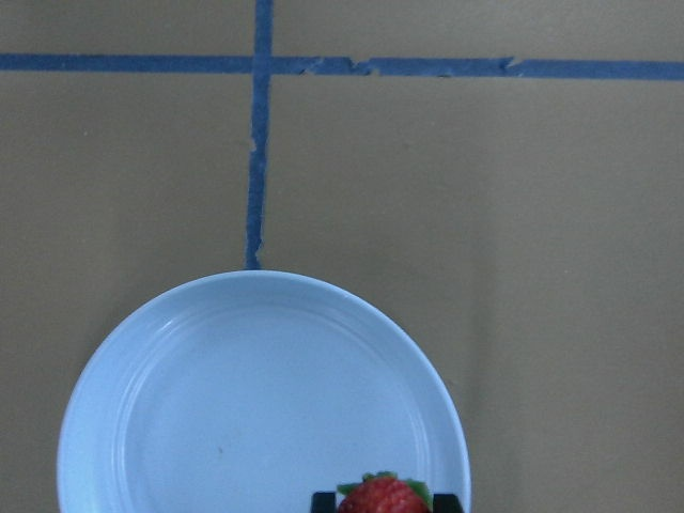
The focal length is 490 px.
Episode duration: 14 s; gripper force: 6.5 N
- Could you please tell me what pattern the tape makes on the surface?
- Crossing blue lines
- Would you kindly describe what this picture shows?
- A gripper holds a red strawberry-like object with green leaves over a pale round plate, on a brownish-grey surface marked with blue tape.
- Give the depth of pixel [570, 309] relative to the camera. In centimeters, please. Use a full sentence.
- The image puts pixel [570, 309] at a depth of 25.6 centimetres.
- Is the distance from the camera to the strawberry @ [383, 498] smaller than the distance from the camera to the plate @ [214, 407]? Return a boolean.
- True
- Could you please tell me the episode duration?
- 14 s
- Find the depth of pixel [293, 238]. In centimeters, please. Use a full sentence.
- Pixel [293, 238] is at a depth of 26.6 centimetres.
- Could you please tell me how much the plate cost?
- The photo can't show its price.
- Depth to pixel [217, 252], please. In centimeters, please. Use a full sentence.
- Pixel [217, 252] has a depth from the camera of 26.9 centimetres.
